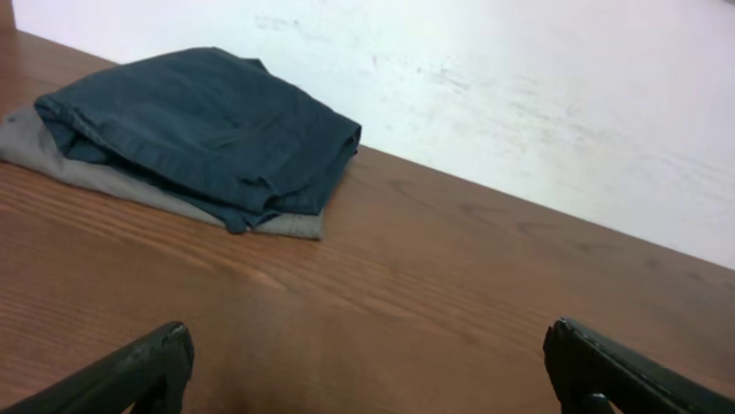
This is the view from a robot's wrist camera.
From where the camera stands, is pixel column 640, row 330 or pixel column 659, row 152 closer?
pixel column 640, row 330

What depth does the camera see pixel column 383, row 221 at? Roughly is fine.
approximately 449mm

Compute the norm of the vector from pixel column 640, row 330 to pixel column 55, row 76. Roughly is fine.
approximately 799mm

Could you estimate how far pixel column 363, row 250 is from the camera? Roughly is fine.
approximately 392mm

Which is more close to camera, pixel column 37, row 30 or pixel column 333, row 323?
pixel column 333, row 323

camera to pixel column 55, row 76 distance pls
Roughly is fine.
approximately 483mm

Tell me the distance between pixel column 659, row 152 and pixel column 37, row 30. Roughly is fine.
approximately 969mm

